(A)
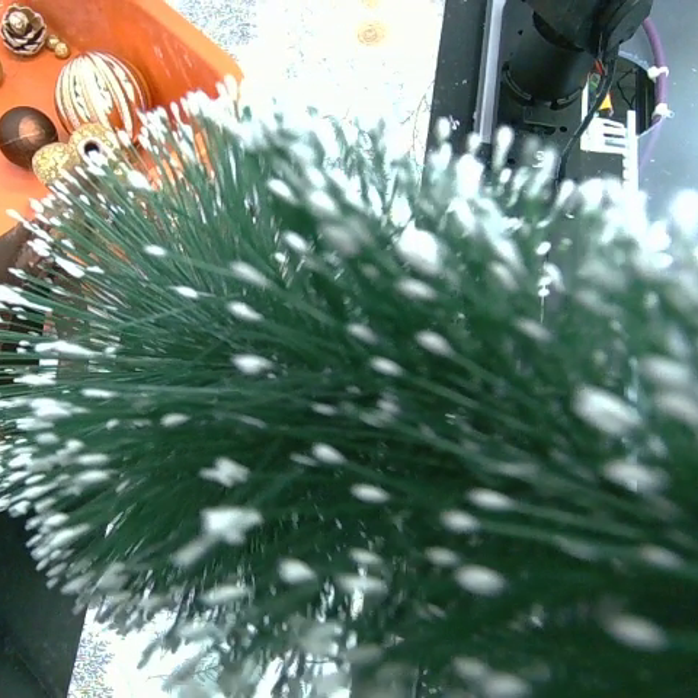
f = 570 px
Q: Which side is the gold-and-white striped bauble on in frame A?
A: left
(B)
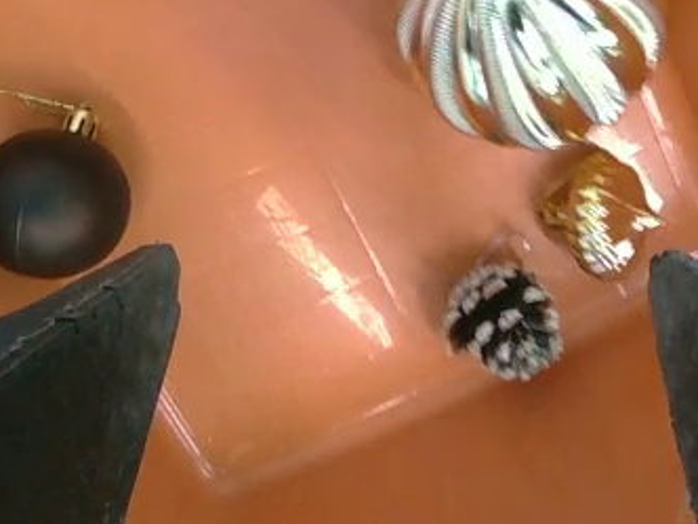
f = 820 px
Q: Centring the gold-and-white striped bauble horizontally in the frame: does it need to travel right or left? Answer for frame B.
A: left
